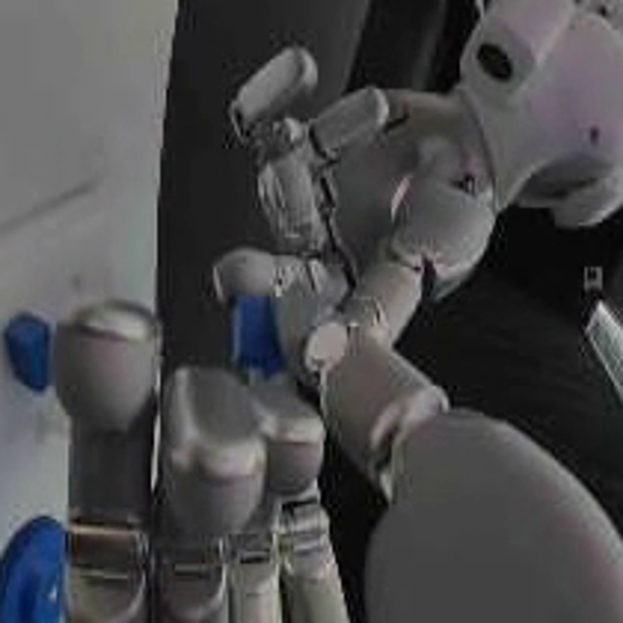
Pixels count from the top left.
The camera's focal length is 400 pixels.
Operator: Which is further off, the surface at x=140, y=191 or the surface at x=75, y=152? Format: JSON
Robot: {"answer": "surface at x=140, y=191"}
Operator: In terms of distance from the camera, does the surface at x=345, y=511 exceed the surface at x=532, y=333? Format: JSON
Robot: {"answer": false}
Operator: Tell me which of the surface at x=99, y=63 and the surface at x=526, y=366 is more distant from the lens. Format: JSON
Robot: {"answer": "surface at x=526, y=366"}
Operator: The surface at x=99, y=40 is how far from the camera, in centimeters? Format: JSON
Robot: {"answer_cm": 14.3}
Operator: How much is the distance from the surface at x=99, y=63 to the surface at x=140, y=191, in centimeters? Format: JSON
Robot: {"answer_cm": 7.0}
